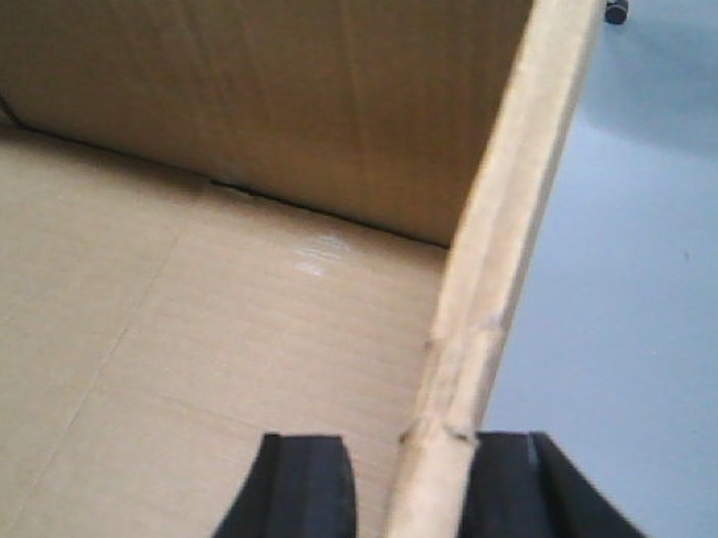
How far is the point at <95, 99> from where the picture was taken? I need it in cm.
around 34.2 cm

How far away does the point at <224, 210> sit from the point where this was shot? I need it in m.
around 0.359 m

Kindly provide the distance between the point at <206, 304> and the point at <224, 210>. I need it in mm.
around 50 mm

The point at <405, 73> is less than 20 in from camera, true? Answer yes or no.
yes

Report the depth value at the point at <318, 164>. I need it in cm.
around 31.7 cm

